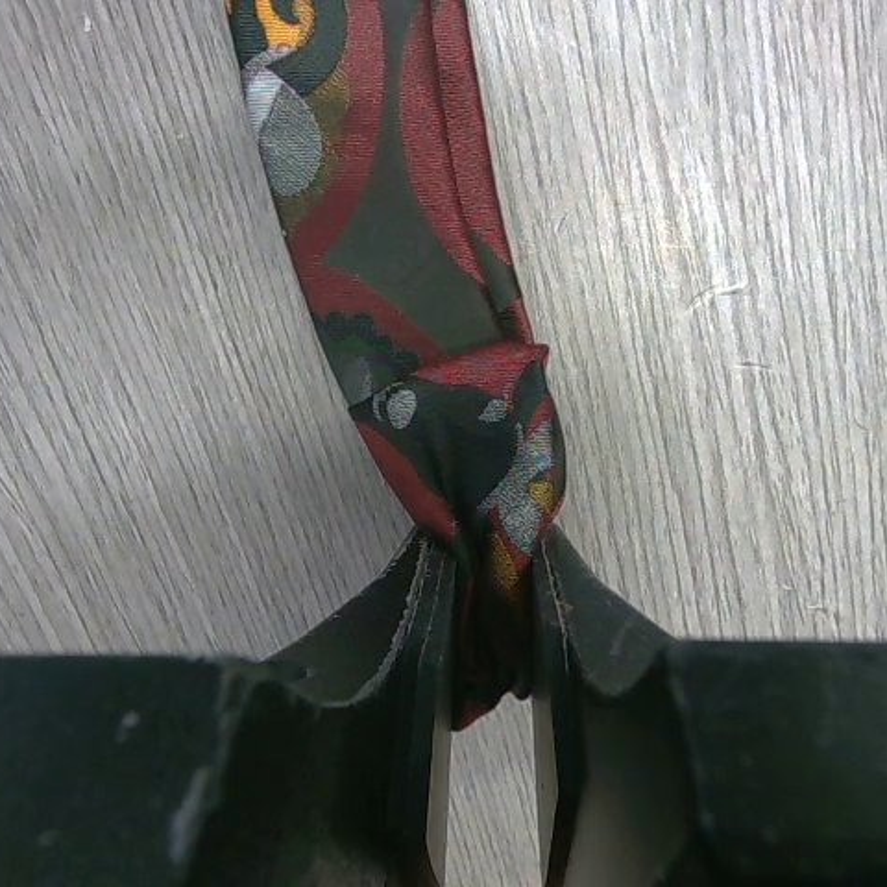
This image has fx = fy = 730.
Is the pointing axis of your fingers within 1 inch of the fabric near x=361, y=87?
No
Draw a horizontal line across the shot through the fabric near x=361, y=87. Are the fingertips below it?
Yes
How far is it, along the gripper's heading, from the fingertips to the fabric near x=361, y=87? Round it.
4 centimetres
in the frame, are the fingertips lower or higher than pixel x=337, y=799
Higher
